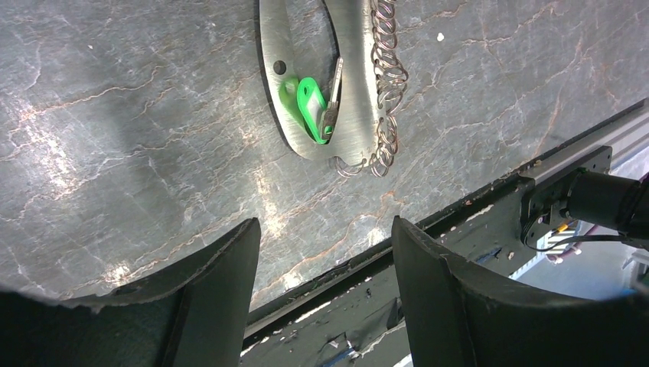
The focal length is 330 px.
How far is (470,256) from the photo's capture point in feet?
1.16

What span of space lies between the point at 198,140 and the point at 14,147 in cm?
7.8

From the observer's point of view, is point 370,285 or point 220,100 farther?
point 370,285

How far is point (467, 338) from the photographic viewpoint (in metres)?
0.07

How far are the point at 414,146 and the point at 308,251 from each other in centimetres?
12.1

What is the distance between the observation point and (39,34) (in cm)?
14.1

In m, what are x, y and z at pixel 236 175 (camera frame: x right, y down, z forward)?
(-0.057, -0.005, 0.201)

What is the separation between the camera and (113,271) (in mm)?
179

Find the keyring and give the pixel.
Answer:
[353,99]

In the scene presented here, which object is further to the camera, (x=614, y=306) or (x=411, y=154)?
(x=411, y=154)

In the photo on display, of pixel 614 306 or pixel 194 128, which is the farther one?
pixel 194 128

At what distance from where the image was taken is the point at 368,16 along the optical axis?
0.22 m

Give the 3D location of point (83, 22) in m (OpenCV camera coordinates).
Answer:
(-0.111, -0.073, 0.147)

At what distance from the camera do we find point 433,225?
1.020ft

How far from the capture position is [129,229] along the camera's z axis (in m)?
0.18

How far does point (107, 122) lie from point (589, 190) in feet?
1.56

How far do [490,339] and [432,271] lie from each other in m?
0.03

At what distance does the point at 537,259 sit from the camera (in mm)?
436
